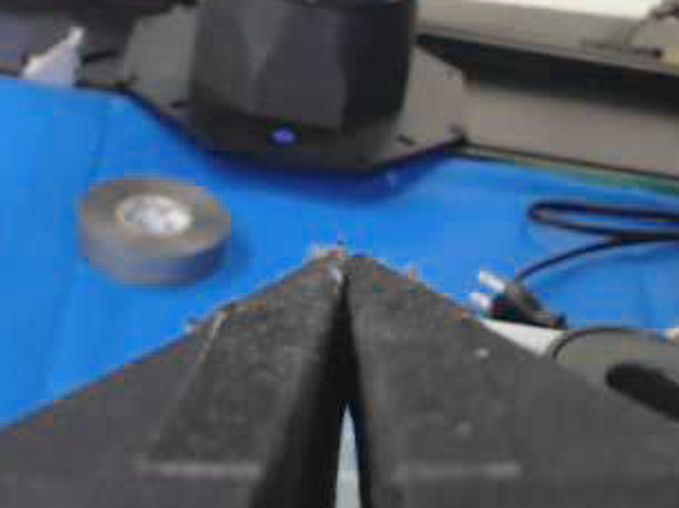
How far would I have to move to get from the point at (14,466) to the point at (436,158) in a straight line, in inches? 29.0 inches
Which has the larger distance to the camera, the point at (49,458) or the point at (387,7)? the point at (387,7)
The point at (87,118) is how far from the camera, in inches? 33.0 inches
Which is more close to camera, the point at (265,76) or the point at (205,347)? the point at (205,347)
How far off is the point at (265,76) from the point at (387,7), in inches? 3.1 inches
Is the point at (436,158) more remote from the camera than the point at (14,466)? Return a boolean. true
